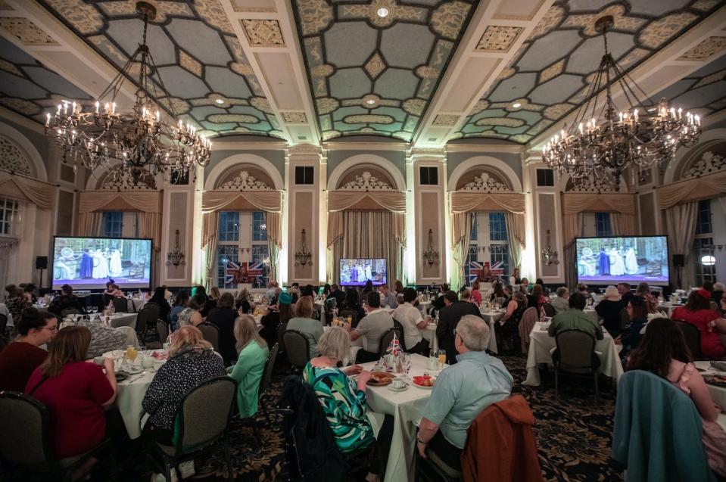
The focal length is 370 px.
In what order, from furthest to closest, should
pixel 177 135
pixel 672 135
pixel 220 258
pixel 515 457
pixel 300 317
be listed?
pixel 220 258 > pixel 672 135 > pixel 177 135 > pixel 300 317 > pixel 515 457

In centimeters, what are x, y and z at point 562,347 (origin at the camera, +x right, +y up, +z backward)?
(222, -119, -409)

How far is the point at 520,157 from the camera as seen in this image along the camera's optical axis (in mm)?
11750

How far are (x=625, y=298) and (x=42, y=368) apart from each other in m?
7.48

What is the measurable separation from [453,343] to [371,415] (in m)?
2.32

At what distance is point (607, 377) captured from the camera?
185 inches

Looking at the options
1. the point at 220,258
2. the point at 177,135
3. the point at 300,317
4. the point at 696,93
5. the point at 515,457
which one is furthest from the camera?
the point at 220,258

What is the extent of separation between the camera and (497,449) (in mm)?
1740

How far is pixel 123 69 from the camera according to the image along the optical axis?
6.62 meters

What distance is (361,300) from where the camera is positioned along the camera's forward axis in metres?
9.02

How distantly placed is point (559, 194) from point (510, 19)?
7.36m

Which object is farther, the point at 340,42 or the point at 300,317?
the point at 340,42

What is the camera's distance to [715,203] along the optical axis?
9812mm

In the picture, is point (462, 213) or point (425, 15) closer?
point (425, 15)

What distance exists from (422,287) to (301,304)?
279 inches

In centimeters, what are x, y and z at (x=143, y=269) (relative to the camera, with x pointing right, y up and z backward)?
(-629, -82, -1051)

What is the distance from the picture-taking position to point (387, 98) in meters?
8.77

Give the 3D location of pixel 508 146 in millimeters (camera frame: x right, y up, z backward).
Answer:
(4577, 2980, -11555)

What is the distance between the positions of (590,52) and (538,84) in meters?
1.27

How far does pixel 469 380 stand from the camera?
1.96m

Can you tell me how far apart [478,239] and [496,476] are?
10.5 meters

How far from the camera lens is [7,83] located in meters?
7.73

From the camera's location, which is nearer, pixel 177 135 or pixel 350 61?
pixel 177 135
